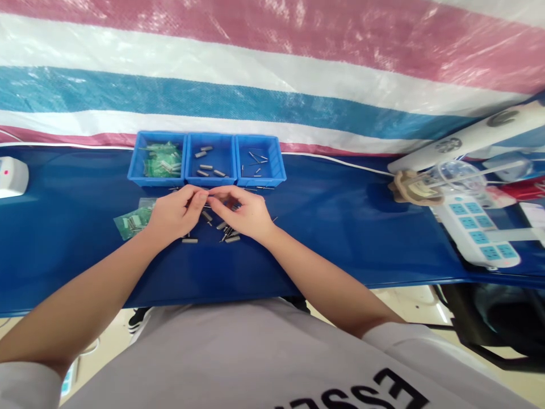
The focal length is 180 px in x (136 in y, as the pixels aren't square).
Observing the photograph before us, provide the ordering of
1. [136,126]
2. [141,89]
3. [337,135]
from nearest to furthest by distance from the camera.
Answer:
[141,89]
[136,126]
[337,135]

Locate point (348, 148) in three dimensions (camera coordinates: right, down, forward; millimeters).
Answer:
(174, -180, 484)

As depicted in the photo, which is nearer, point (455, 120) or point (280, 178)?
point (280, 178)

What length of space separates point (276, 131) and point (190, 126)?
0.611 feet

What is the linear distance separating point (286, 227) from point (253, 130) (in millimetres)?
462

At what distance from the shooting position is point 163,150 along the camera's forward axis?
0.953 ft

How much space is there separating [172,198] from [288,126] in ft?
1.048

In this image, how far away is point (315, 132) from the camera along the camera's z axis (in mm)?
428

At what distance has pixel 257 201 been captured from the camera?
0.905 feet

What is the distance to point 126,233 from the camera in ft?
0.875

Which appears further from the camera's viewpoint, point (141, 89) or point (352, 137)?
point (352, 137)

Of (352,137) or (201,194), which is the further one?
(352,137)

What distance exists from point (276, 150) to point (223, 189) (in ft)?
0.661

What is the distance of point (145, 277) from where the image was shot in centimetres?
28.1

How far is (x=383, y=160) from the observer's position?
0.583m

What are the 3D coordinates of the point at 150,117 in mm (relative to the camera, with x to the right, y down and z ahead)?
(-228, -219, 292)

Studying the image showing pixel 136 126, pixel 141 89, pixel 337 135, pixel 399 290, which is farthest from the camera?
pixel 399 290

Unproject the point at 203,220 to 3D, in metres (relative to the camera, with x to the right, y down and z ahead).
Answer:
(-0.134, 0.042, 0.324)

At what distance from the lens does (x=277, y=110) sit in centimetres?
34.3

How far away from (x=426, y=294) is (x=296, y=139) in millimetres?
1547

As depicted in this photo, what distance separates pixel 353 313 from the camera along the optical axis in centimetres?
29.2

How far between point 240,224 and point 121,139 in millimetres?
352

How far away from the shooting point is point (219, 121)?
1.129ft
